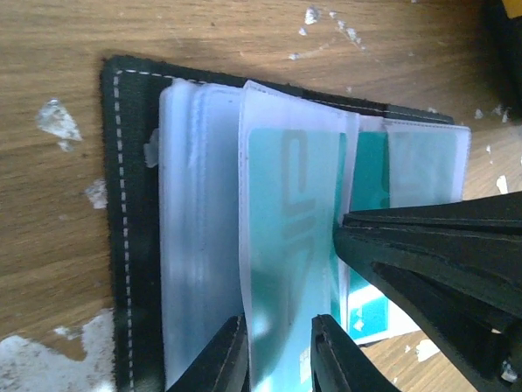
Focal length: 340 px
sideways and up-down gripper shift to the teal card at (284, 201) - 0.1cm to the right / 3.4cm up.
remaining stroke from the gripper tips to the teal card at (284, 201) - 1.7cm.
